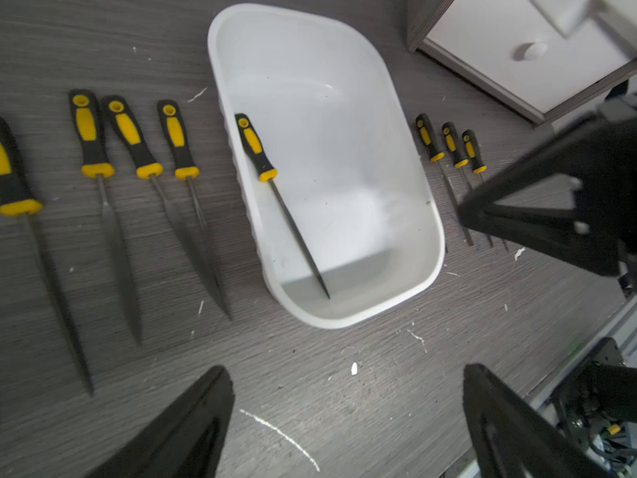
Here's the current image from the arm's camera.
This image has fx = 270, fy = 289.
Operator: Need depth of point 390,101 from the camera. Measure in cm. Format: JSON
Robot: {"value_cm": 25.4}
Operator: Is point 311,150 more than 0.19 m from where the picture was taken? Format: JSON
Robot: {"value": true}
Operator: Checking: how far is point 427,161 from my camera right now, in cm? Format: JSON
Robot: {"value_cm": 34.5}
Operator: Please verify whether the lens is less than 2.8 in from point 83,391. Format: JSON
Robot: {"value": false}
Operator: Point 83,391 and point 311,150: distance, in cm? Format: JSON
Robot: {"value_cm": 23.9}
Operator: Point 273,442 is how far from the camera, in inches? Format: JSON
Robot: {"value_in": 8.2}
